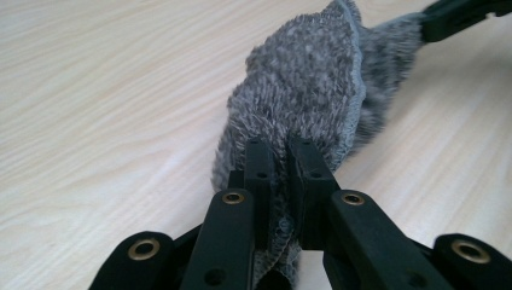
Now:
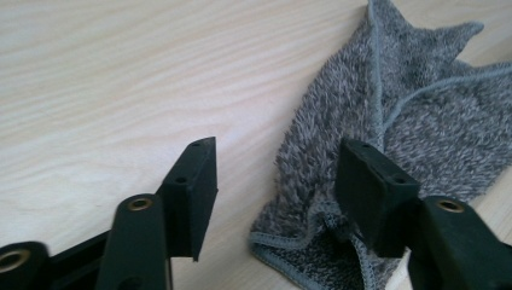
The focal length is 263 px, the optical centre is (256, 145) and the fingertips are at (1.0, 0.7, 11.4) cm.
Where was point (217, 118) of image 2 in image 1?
[160, 145]
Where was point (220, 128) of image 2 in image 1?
[163, 154]
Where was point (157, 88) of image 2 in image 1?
[106, 128]
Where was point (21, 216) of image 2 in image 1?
out of view
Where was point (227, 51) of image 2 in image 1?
[170, 81]
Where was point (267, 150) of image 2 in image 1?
[208, 166]
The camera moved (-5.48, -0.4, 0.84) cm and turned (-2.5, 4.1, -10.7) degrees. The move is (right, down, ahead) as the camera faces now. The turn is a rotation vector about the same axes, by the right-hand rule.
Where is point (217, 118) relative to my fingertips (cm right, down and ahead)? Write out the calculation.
Match in image 1: (160, 145)
Lens distortion: small
Without the rotation = (160, 145) rotated by (2.5, -4.1, 10.7) degrees = (141, 113)
Disparity in x = 141 - 217 = -76 px
Pixels from centre = 141 - 256 = -115 px
Depth = (focal length · move right - pixels from centre · move ahead) / disparity = (263 · (-5.48) - (-115) · 0.84) / (-76) = (-1441.24 - (-96.6)) / (-76) = -1344.64 / (-76) = 17.7 cm
Right of the camera = (x - centre x) · depth / focal length = (217 - 256) · 17.7 / 263 = -2.6 cm
Down from the camera = (y - centre y) · depth / focal length = (118 - 145) · 17.7 / 263 = -1.8 cm
From the fingertips = (right, down, depth) - fingertips = (-2.6, -1.8, 17.7) - (1.0, 0.7, 11.4) = (-3.6, -2.5, 6.3) cm
Is that point where the fingertips would close? no
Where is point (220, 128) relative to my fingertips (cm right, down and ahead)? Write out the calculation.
Match in image 1: (163, 154)
Lens distortion: small
Without the rotation = (163, 154) rotated by (2.5, -4.1, 10.7) degrees = (142, 123)
Disparity in x = 142 - 220 = -78 px
Pixels from centre = 142 - 256 = -114 px
Depth = (focal length · move right - pixels from centre · move ahead) / disparity = (263 · (-5.48) - (-114) · 0.84) / (-78) = (-1441.24 - (-95.76)) / (-78) = -1345.48 / (-78) = 17.2 cm
Right of the camera = (x - centre x) · depth / focal length = (220 - 256) · 17.2 / 263 = -2.4 cm
Down from the camera = (y - centre y) · depth / focal length = (128 - 145) · 17.2 / 263 = -1.1 cm
From the fingertips = (right, down, depth) - fingertips = (-2.4, -1.1, 17.2) - (1.0, 0.7, 11.4) = (-3.4, -1.8, 5.8) cm
Is that point where the fingertips would close? no
